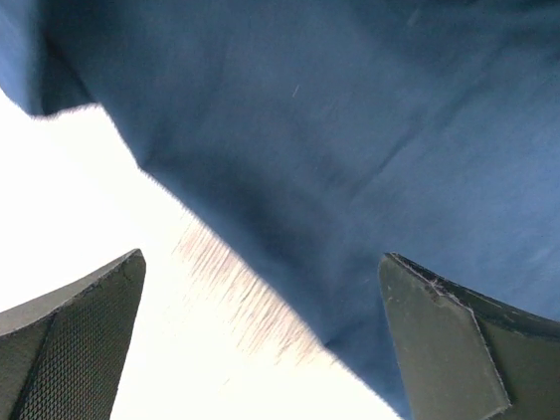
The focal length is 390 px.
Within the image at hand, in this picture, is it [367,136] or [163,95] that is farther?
[163,95]

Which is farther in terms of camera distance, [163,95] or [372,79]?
[163,95]

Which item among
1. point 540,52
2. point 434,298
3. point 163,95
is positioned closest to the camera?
point 434,298

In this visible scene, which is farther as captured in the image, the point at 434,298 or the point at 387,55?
the point at 387,55

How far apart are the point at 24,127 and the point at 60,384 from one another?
21.5 cm

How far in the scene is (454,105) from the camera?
194 millimetres

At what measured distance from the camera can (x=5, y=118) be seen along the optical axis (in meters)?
0.248

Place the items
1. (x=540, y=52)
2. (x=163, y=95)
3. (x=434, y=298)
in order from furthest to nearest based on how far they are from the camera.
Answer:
(x=163, y=95)
(x=540, y=52)
(x=434, y=298)

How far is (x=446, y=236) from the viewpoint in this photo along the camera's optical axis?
18.9 centimetres

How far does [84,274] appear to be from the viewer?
0.227 metres

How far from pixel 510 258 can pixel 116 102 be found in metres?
0.228

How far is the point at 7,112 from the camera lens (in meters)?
0.249

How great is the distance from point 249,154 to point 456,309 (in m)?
0.144

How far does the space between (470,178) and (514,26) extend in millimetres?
78

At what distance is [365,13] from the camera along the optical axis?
0.676 feet

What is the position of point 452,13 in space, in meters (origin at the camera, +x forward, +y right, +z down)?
(0.197, 0.087, -0.099)

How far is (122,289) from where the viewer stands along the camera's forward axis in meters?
0.125

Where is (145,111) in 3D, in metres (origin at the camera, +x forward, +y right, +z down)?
(0.228, -0.079, -0.057)

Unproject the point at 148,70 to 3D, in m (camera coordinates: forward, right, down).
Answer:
(0.227, -0.077, -0.082)

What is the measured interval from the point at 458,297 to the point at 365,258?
0.323ft

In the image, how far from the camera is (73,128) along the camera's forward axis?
0.781ft

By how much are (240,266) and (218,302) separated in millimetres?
23

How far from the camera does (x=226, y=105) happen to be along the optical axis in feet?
0.718
